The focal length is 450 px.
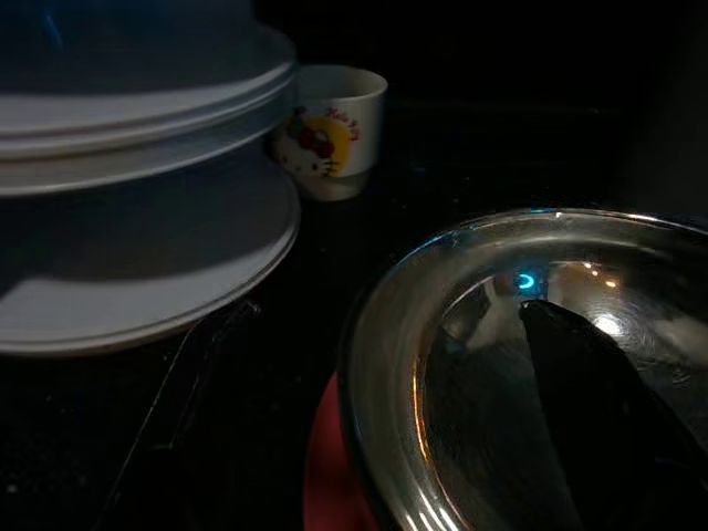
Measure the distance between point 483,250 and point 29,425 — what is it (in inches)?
8.31

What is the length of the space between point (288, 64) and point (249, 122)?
0.05 m

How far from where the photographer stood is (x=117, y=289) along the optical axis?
0.24 metres

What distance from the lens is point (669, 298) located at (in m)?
0.17

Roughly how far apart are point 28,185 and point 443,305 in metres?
0.15

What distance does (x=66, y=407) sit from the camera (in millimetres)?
207

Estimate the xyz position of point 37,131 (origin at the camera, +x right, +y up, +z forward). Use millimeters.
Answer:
(-107, 44, 150)

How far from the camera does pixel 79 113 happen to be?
163 millimetres

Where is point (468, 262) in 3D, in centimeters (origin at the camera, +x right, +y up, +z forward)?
(4.4, 0.0, 17.6)

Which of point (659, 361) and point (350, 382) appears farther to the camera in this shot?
point (659, 361)

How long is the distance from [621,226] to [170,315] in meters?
0.21

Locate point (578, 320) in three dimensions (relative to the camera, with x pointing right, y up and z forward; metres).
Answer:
(0.046, -0.012, 0.093)

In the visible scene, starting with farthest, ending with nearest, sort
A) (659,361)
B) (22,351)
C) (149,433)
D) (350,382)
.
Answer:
1. (22,351)
2. (659,361)
3. (350,382)
4. (149,433)

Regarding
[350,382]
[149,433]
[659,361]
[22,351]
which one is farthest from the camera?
[22,351]

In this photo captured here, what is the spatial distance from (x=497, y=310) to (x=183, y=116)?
0.470 ft

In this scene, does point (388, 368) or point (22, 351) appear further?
point (22, 351)

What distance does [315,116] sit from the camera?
0.31 metres

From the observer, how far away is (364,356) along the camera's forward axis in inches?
5.20

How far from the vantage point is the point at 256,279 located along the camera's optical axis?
26.2 centimetres

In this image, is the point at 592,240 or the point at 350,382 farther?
the point at 592,240

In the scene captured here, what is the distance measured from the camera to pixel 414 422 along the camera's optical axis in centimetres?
12.8

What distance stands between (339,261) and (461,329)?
151 millimetres

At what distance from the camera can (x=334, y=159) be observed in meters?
0.33
